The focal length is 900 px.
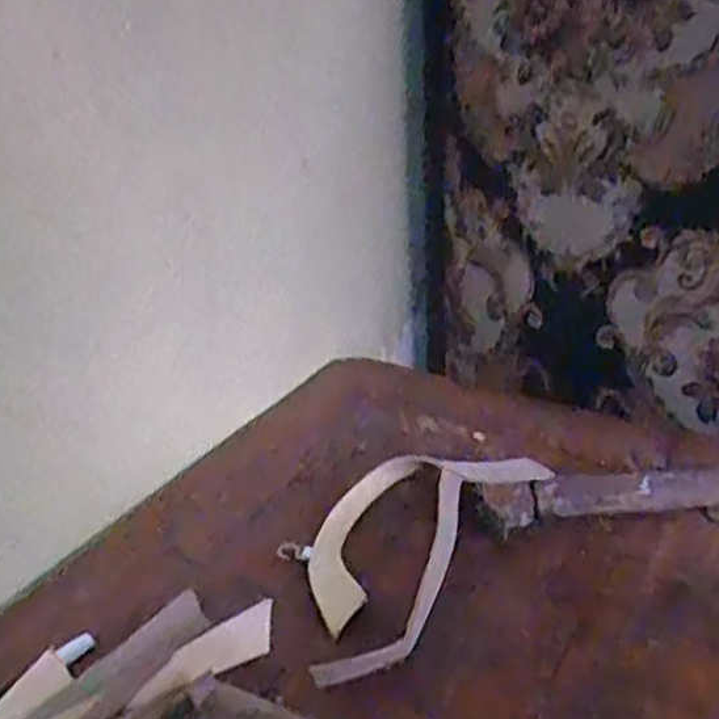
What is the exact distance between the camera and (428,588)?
483 millimetres

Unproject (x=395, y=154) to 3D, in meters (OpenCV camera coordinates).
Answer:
(0.032, -0.183, 0.805)

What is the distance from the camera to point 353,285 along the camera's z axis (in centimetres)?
86.0

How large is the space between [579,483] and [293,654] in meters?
0.209

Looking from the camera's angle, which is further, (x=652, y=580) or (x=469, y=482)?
(x=469, y=482)

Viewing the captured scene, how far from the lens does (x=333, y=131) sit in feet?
2.746

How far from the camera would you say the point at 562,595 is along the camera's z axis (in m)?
0.481

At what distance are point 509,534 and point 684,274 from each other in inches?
9.62

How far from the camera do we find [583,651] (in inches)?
17.50

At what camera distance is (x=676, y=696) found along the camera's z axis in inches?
16.43

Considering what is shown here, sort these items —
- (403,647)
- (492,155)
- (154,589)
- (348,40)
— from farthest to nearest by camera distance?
(348,40)
(492,155)
(154,589)
(403,647)

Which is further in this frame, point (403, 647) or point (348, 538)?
point (348, 538)

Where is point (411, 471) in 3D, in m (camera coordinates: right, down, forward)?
(0.032, 0.069, 0.553)

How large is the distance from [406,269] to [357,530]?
0.379 m

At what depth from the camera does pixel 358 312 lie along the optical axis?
86.5 centimetres

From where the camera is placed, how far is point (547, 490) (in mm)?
541

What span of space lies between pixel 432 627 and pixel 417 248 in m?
0.447

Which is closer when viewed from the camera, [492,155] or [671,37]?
[671,37]

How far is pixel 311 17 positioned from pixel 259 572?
0.536m

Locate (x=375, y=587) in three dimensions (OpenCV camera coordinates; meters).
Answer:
(0.009, 0.124, 0.487)

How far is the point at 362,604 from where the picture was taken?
0.474m

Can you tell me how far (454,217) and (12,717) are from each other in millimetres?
531

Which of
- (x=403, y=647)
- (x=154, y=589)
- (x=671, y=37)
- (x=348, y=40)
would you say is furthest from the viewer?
(x=348, y=40)
